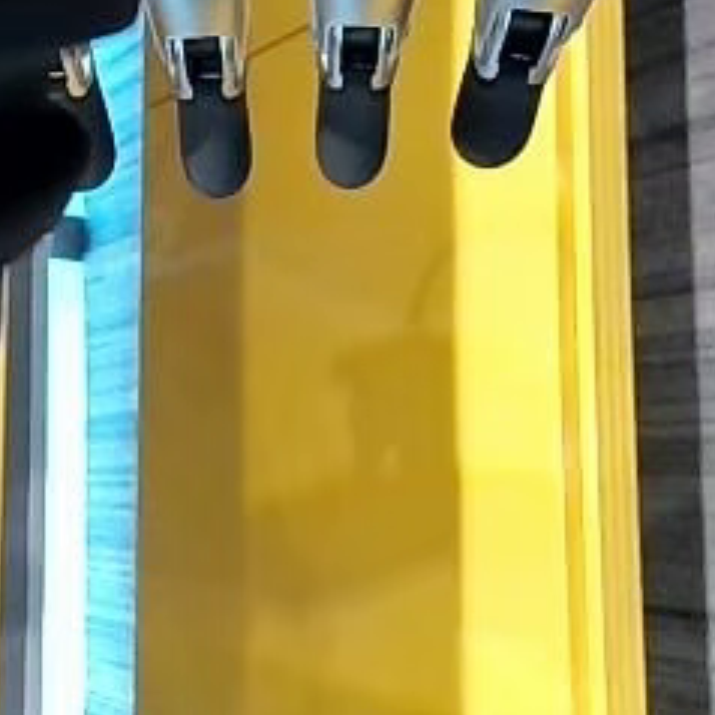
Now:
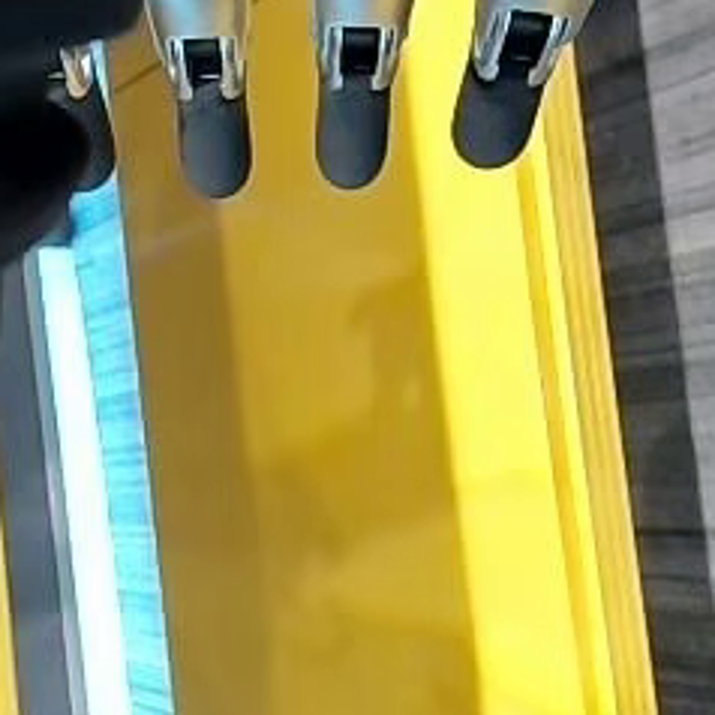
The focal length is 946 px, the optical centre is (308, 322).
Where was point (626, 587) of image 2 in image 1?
[630, 660]
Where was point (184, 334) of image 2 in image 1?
[192, 355]
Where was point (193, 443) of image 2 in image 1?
[188, 467]
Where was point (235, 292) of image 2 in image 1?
[250, 317]
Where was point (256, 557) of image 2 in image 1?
[240, 591]
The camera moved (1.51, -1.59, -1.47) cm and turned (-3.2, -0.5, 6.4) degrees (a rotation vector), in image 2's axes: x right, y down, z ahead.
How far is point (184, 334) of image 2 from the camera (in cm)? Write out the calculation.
In image 1: (192, 355)
Lens distortion: small
Without the rotation = (192, 355) rotated by (3.2, 0.5, -6.4) degrees = (202, 314)
Shift in y = 314 - 334 = -20 px
Pixels from centre = 314 - 322 = -8 px
Depth = (focal length × move down - pixels from centre × move ahead) / shift = (946 × (-1.59) - (-8) × (-1.47)) / (-20) = (-1504.14 - 11.76) / (-20) = -1515.9 / (-20) = 75.8 cm
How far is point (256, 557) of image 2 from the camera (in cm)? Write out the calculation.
In image 1: (240, 591)
Lens distortion: small
Without the rotation = (240, 591) rotated by (3.2, 0.5, -6.4) degrees = (276, 540)
Shift in x = 276 - 256 = 20 px
Pixels from centre = 276 - 308 = -32 px
Depth = (focal length × move right - pixels from centre × move ahead) / shift = (946 × 1.51 - (-32) × (-1.47)) / 20 = (1428.46 - 47.04) / 20 = 1381.42 / 20 = 69.1 cm
